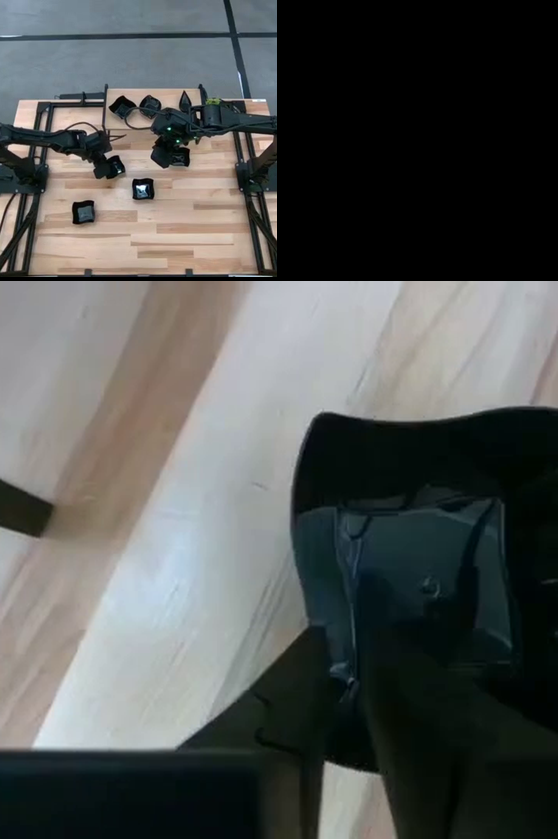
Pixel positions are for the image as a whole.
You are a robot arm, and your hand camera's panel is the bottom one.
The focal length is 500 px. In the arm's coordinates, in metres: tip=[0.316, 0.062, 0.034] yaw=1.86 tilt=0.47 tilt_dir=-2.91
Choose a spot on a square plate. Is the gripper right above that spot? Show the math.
Square plate: pixel (532, 545)
Going straight down, the gripper lands at: (331, 644)
Error right in the image ≈ 0.049 m
Error up in the image ≈ 0.026 m
Image right, in the arm's axes = (cos(yaw), sin(yaw)) = (cos(1.86), sin(1.86)) = (-0.285, 0.958)
Image up, in the arm's axes = (-sin(yaw), cos(yaw)) = (-0.958, -0.285)
Move = error right · image right + error up · image up = 0.049 · (-0.285, 0.958) + 0.026 · (-0.958, -0.285) = (-0.039, 0.040) m
Target = tip + move = (0.316, 0.062) + (-0.039, 0.040) = (0.277, 0.102) m
Length of the move = √((-0.039)² + 0.040²) = 0.056 m
Lined up (within 0.02 m)? 0.056 ≥ 0.02, so no
